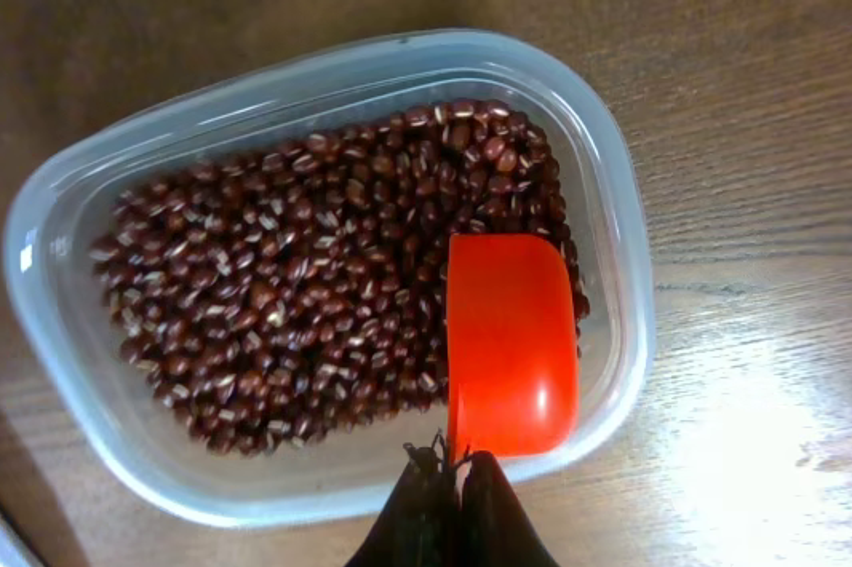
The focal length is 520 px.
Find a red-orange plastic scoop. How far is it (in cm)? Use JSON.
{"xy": [515, 392], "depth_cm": 11.4}
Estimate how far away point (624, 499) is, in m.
0.233
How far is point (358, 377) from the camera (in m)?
0.166
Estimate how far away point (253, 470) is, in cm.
16.4
